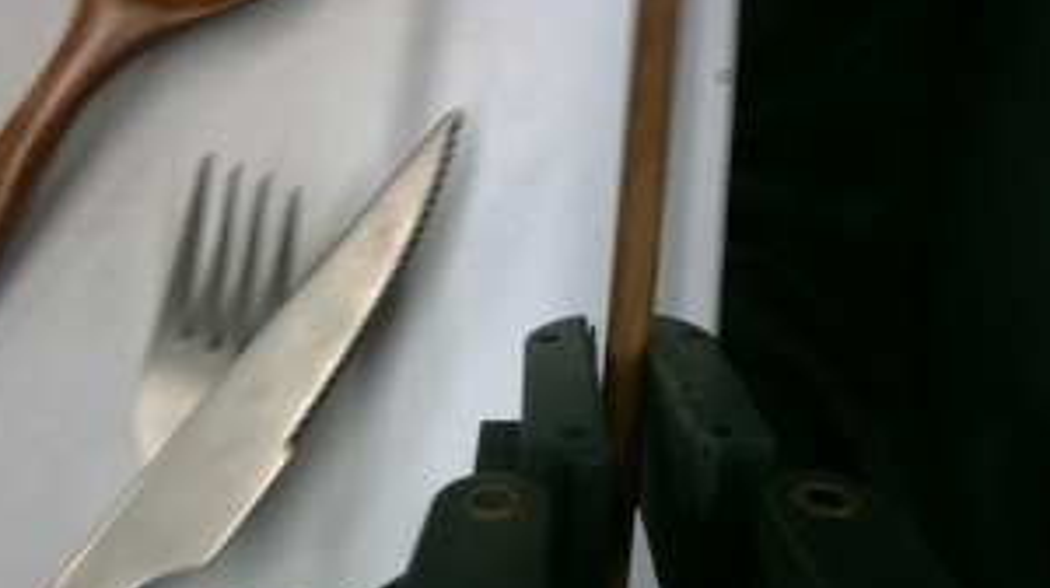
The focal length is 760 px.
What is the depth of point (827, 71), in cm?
22.1
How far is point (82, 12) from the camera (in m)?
0.144
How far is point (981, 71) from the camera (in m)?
0.212
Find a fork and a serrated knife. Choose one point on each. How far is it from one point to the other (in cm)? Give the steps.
Fork: pixel (222, 299), depth: about 15.3 cm
Serrated knife: pixel (159, 537), depth: about 13.7 cm
Difference in the image plane: about 4.4 cm
Depth difference = 15.3 - 13.7 = 1.6 cm
Distance = sqrt(difference in the image plane^2 + depth difference^2) = sqrt(4.4^2 + 1.6^2) = 4.7 cm
